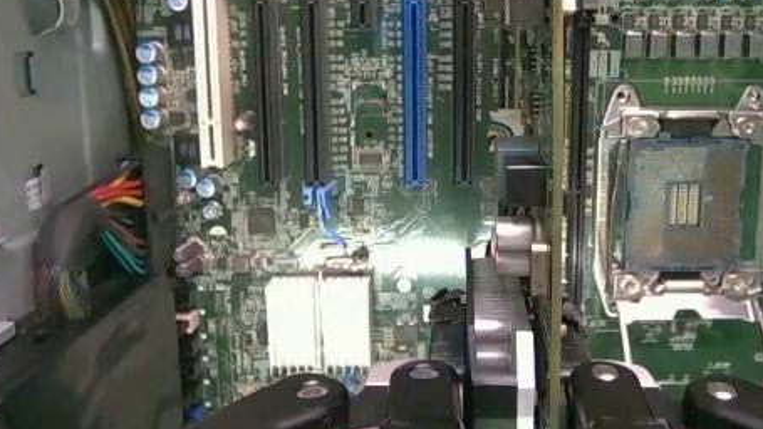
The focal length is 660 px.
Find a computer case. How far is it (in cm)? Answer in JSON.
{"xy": [36, 44], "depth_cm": 22.1}
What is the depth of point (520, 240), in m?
0.129
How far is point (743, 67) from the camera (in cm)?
27.7
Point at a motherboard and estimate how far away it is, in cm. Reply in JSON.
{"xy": [354, 262], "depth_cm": 28.5}
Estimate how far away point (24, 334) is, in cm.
20.5
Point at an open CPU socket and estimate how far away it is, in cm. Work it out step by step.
Location: (685, 193)
Edges: (682, 313), (685, 110)
Size in pixels = sqrt((685 - 682)^2 + (313 - 110)^2) = 203 px
True size ≈ 8.7 cm
Depth = focal length * true size / size in pixels = 660 * 8.7 / 203 = 28.3 cm
